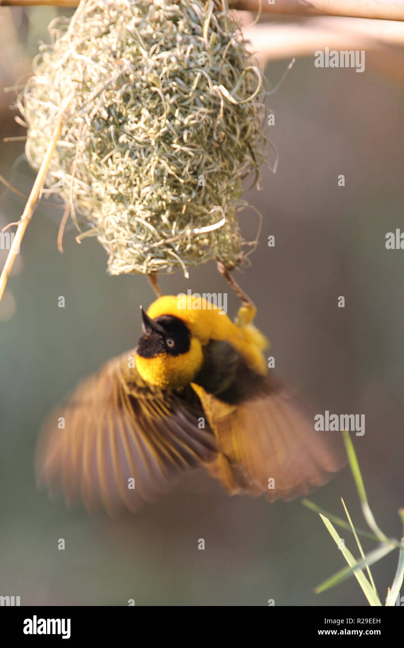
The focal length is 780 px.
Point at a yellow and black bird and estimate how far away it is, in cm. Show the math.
Position in the image: (182, 417)
Edges: (42, 433), (296, 407)
Apparent size = sqrt((296 - 42)^2 + (433 - 407)^2) = 255 px
Physical size ≈ 12.1 cm
Depth = focal length * physical size / apparent size = 780 * 12.1 / 255 = 37.0 cm
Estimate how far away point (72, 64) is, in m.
0.294
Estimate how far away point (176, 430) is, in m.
0.369
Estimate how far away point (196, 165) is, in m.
0.298
